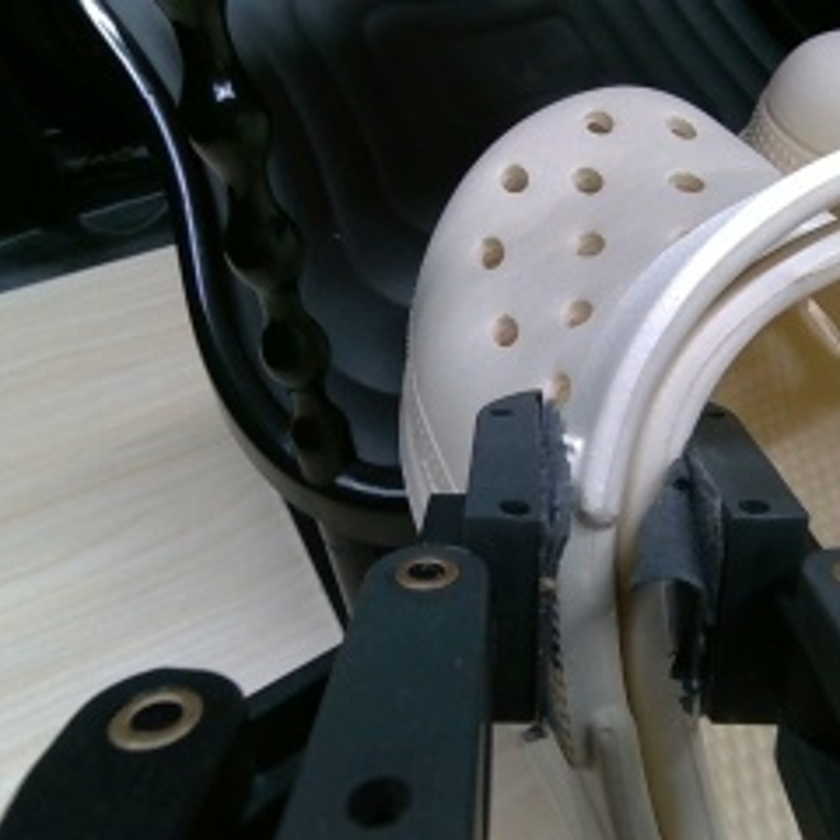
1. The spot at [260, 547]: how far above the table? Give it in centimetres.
0.0
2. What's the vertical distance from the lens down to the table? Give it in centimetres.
26.4
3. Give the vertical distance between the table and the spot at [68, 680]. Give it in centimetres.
0.0
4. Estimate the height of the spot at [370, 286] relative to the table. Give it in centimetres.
12.6
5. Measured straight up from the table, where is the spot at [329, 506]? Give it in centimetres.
10.2
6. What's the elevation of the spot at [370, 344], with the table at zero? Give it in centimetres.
12.0
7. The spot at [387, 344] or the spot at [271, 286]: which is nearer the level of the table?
spot at [387, 344]
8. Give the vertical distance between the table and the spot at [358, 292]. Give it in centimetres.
12.6
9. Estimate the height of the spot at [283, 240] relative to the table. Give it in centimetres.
17.9
